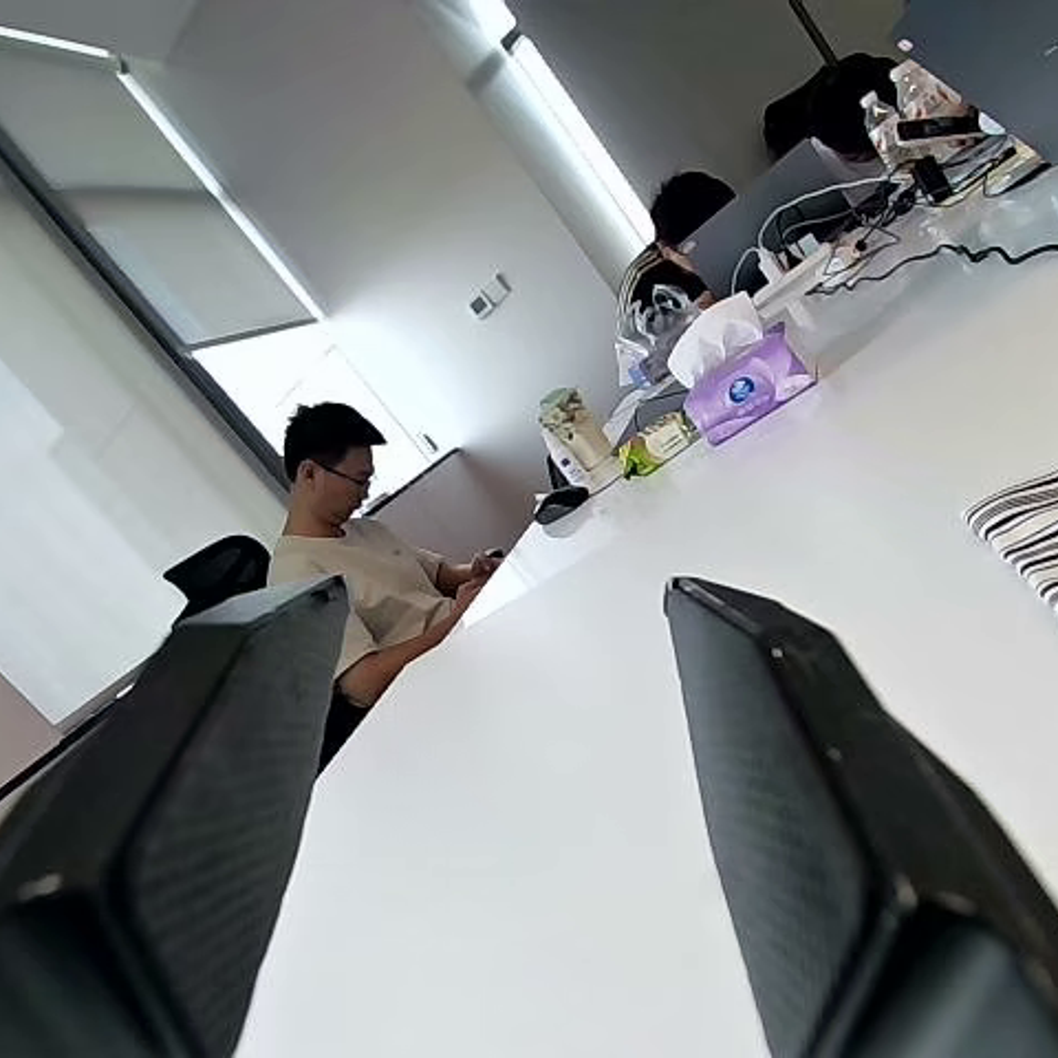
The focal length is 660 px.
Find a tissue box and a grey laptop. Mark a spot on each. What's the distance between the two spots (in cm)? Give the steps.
Tissue box: at (739, 391), depth ≈ 71.2 cm
Grey laptop: at (1054, 67), depth ≈ 55.0 cm
Difference across the image ≈ 31.7 cm
Depth difference = 71.2 - 55.0 = 16.2 cm
Straight-line distance = √(difference across the image² + depth difference²) = √(31.7² + 16.2²) = 35.6 cm
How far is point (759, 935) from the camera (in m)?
0.071
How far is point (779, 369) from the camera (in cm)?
68.7
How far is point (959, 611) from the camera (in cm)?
26.9
